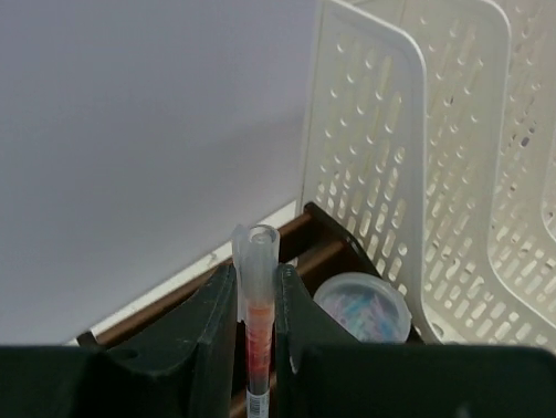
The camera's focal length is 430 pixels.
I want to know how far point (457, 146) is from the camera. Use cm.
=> about 32cm
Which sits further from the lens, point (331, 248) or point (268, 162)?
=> point (268, 162)
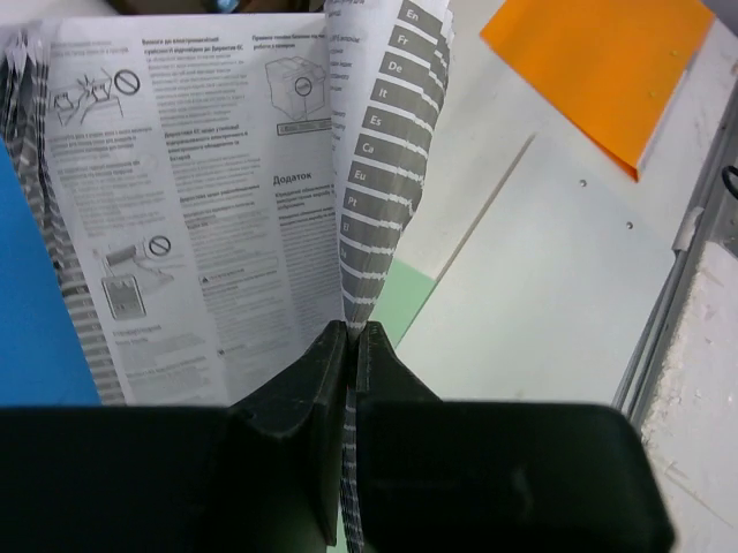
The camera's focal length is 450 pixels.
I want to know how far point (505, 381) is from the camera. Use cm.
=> about 41cm
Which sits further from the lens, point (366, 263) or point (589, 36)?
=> point (589, 36)
